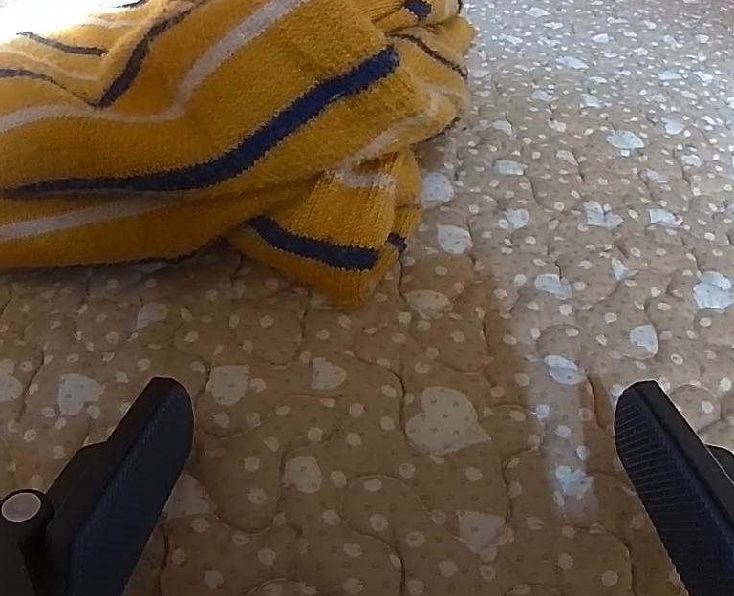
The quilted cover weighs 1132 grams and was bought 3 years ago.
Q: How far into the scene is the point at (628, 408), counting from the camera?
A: 0.105 m
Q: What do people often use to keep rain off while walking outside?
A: an umbrella
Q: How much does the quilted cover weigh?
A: The quilted cover weighs 1132 grams.
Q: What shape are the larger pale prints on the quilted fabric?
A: Many of the larger pale prints are heart-shaped.
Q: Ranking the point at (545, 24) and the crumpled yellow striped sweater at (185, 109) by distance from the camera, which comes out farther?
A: the point at (545, 24)
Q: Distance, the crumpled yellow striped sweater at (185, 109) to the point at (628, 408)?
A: 0.112 m
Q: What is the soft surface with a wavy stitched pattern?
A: a quilted bed cover
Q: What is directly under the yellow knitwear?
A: the quilted fabric
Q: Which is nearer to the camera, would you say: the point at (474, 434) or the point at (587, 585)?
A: the point at (587, 585)
